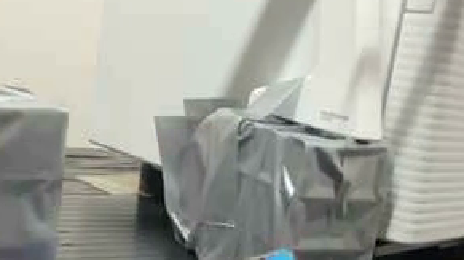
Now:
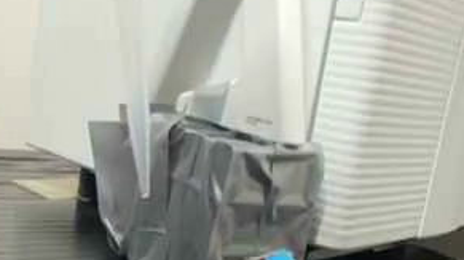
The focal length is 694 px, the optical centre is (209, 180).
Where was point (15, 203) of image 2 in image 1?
[79, 198]
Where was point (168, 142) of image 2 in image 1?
[236, 137]
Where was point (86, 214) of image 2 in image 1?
[149, 209]
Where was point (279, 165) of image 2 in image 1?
[350, 159]
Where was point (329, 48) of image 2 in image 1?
[400, 41]
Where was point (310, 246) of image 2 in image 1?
[380, 240]
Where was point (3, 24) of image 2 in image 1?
[62, 26]
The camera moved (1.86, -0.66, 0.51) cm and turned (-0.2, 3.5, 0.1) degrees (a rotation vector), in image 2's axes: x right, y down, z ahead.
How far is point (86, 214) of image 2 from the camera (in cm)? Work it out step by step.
In image 1: (149, 209)
Lens distortion: small
Corrected for the turn = (149, 209) rotated by (0.2, -3.5, -0.1) degrees = (106, 207)
Shift in x = 106 − 86 = 20 px
Pixels from centre = 106 − 209 = -103 px
Depth = (focal length × move right − pixels from centre × move ahead) / shift = (694 × 1.86 − (-103) × 0.51) / 20 = (1290.84 − (-52.53)) / 20 = 1343.37 / 20 = 67.2 cm
